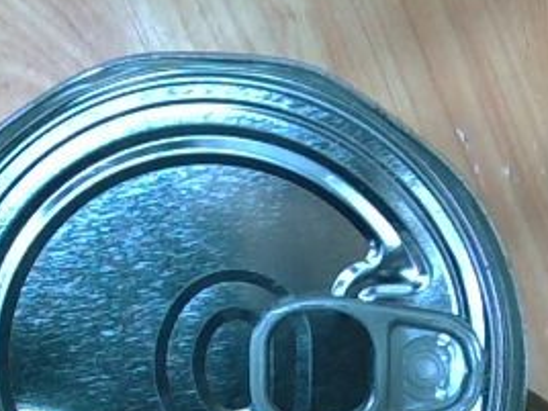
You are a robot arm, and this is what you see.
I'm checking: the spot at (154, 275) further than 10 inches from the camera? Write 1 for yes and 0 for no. 0
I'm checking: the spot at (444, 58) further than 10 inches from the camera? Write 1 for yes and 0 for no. 0
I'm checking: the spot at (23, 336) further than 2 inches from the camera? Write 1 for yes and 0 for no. 1
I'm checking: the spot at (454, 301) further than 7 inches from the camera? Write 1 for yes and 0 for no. 0
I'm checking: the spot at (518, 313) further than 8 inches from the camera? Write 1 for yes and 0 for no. 0
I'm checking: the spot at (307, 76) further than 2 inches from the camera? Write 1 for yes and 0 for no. 1
